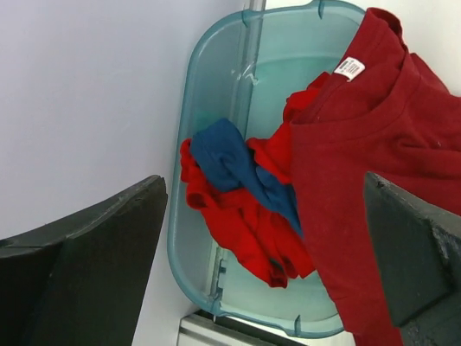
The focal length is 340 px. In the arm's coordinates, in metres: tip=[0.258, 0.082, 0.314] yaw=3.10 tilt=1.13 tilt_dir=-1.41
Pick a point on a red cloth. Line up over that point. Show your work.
Red cloth: pixel (265, 244)
Where the gripper would land: (342, 200)
Gap right in the image ≈ -0.106 m
Gap up in the image ≈ -0.047 m
Image right, in the arm's axes = (cos(yaw), sin(yaw)) = (cos(3.10), sin(3.10)) = (-0.999, 0.042)
Image up, in the arm's axes = (-sin(yaw), cos(yaw)) = (-0.042, -0.999)
Move = gap right * image right + gap up * image up = -0.106 * (-0.999, 0.042) + (-0.047) * (-0.042, -0.999) = (0.108, 0.043) m
New position = tip + move = (0.258, 0.082) + (0.108, 0.043) = (0.366, 0.125) m
Length of the move = sqrt(0.108^2 + 0.043^2) = 0.116 m
Already lined up (within 0.02 m)? 0.116 >= 0.02, so no
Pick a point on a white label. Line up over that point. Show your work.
White label: pixel (351, 67)
Where the gripper would land: (342, 200)
Gap right in the image ≈ 0.018 m
Gap up in the image ≈ 0.124 m
Image right, in the arm's axes = (cos(yaw), sin(yaw)) = (cos(3.10), sin(3.10)) = (-0.999, 0.042)
Image up, in the arm's axes = (-sin(yaw), cos(yaw)) = (-0.042, -0.999)
Move = gap right * image right + gap up * image up = 0.018 * (-0.999, 0.042) + 0.124 * (-0.042, -0.999) = (-0.023, -0.123) m
New position = tip + move = (0.258, 0.082) + (-0.023, -0.123) = (0.235, -0.041) m
Length of the move = sqrt((-0.023)^2 + (-0.123)^2) = 0.125 m
Already lined up (within 0.02 m)? 0.125 >= 0.02, so no
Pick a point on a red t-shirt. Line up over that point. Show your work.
Red t-shirt: pixel (393, 123)
Where the gripper would land: (342, 200)
Gap right in the image ≈ 0.049 m
Gap up in the image ≈ 0.067 m
Image right, in the arm's axes = (cos(yaw), sin(yaw)) = (cos(3.10), sin(3.10)) = (-0.999, 0.042)
Image up, in the arm's axes = (-sin(yaw), cos(yaw)) = (-0.042, -0.999)
Move = gap right * image right + gap up * image up = 0.049 * (-0.999, 0.042) + 0.067 * (-0.042, -0.999) = (-0.052, -0.065) m
New position = tip + move = (0.258, 0.082) + (-0.052, -0.065) = (0.206, 0.017) m
Length of the move = sqrt((-0.052)^2 + (-0.065)^2) = 0.083 m
Already lined up (within 0.02 m)? 0.083 >= 0.02, so no
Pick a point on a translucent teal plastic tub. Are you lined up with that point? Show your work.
Translucent teal plastic tub: pixel (254, 58)
Where the gripper would land: (342, 200)
Gap right in the image ≈ -0.124 m
Gap up in the image ≈ 0.199 m
Image right, in the arm's axes = (cos(yaw), sin(yaw)) = (cos(3.10), sin(3.10)) = (-0.999, 0.042)
Image up, in the arm's axes = (-sin(yaw), cos(yaw)) = (-0.042, -0.999)
Move = gap right * image right + gap up * image up = -0.124 * (-0.999, 0.042) + 0.199 * (-0.042, -0.999) = (0.116, -0.204) m
New position = tip + move = (0.258, 0.082) + (0.116, -0.204) = (0.374, -0.122) m
Length of the move = sqrt(0.116^2 + (-0.204)^2) = 0.235 m
Lined up (within 0.02 m)? 0.235 >= 0.02, so no
